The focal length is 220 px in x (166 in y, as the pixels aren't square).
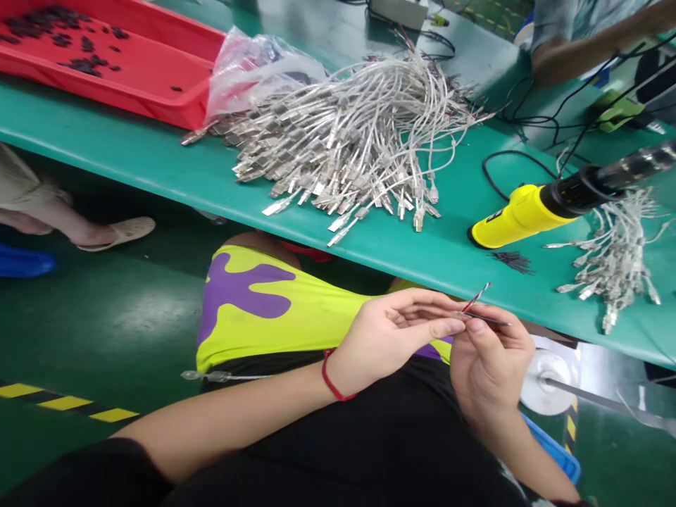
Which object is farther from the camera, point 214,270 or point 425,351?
point 214,270

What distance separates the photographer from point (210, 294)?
45.7 centimetres

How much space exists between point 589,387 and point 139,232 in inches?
96.67

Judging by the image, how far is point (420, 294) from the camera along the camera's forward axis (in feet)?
0.63

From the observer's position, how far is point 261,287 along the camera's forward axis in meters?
0.43

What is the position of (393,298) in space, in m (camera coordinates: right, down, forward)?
(0.051, 0.055, 0.199)

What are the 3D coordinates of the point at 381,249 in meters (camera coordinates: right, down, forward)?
(0.074, -0.009, 0.368)

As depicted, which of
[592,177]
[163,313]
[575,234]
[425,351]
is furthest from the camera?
[163,313]

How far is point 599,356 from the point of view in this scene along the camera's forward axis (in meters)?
1.01

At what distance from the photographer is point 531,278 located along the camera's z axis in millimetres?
351

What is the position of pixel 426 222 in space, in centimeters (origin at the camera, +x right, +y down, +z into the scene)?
(16.5, -7.7, 38.8)

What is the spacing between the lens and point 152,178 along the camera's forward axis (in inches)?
16.22

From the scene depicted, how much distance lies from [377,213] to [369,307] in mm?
252

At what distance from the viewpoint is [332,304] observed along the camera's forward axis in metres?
0.40

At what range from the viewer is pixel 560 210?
0.21 m

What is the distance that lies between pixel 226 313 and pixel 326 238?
8.91 inches

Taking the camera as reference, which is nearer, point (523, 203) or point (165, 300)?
point (523, 203)

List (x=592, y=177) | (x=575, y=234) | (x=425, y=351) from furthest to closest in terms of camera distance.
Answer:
(x=575, y=234)
(x=425, y=351)
(x=592, y=177)

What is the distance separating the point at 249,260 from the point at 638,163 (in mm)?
556

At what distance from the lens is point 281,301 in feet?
1.36

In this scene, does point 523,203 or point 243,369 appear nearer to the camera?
point 523,203

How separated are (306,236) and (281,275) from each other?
13.0cm

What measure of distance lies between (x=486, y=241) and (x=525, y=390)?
1.29 metres
